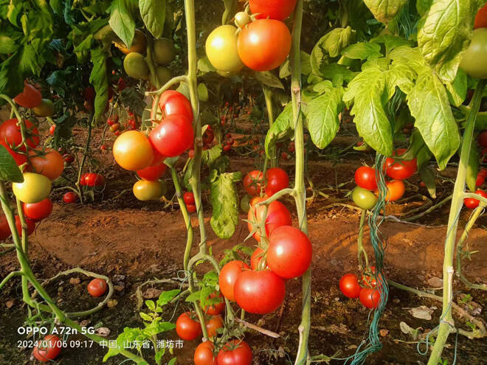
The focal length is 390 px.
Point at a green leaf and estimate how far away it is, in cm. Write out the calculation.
Pixel: (434, 117)
Edges: (421, 73), (446, 166)
Apparent span = √((446 − 421)² + (166 − 73)²) = 96 px
True span ≈ 11.2 cm
Distance from the camera = focal length × true span / apparent span = 390 × 11.2 / 96 = 45.5 cm
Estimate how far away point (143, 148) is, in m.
0.531
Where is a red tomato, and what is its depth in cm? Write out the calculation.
Pixel: (288, 252)
Edges: (285, 226), (291, 278)
Apparent span = √((291 − 285)² + (278 − 226)²) = 52 px
True span ≈ 6.7 cm
Distance from the camera = focal length × true span / apparent span = 390 × 6.7 / 52 = 50.2 cm
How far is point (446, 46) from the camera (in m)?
0.390
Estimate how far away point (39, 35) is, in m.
0.762
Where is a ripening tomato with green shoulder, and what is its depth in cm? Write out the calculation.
Pixel: (264, 44)
Edges: (240, 59), (288, 29)
Apparent span = √((288 − 240)² + (59 − 29)²) = 57 px
True span ≈ 7.3 cm
Distance from the camera = focal length × true span / apparent span = 390 × 7.3 / 57 = 49.9 cm
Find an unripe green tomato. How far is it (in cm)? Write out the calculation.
Pixel: (223, 49)
Edges: (219, 26), (228, 71)
Apparent span = √((228 − 219)² + (71 − 26)²) = 46 px
True span ≈ 6.6 cm
Distance from the camera = focal length × true span / apparent span = 390 × 6.6 / 46 = 56.0 cm
